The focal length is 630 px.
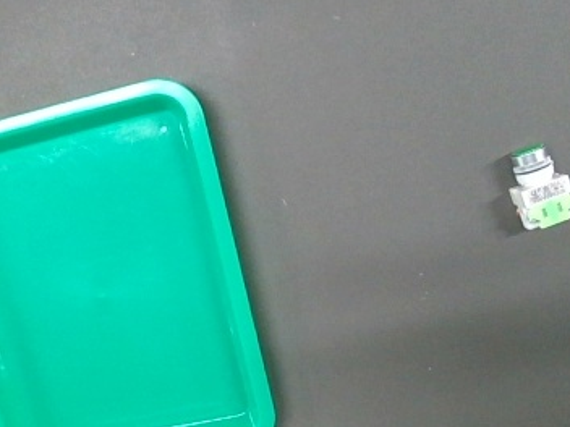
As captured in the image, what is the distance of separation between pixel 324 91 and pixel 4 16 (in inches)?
10.76

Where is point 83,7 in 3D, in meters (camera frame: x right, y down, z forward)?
(-0.166, -0.169, 0.516)

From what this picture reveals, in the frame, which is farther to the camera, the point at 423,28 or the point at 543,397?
the point at 543,397

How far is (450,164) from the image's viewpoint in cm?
53.9

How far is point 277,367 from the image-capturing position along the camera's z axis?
0.561m

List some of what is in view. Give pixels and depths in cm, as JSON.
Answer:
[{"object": "green button", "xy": [541, 188], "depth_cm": 51.3}, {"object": "green tray", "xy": [91, 282], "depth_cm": 54.7}]

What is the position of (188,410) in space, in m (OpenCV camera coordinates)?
(-0.090, 0.183, 0.565)

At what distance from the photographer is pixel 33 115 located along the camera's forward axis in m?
0.510

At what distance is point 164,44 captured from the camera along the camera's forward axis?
0.522 m

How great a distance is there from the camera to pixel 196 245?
543 millimetres

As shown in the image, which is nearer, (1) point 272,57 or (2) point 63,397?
(1) point 272,57

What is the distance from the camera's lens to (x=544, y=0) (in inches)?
20.59

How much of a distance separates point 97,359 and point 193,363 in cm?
9.0

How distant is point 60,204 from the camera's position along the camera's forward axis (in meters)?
0.537

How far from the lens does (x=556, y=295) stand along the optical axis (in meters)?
0.555

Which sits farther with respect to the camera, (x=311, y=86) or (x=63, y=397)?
(x=63, y=397)

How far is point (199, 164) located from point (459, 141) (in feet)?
0.692

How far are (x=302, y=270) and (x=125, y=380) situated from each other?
0.194 metres
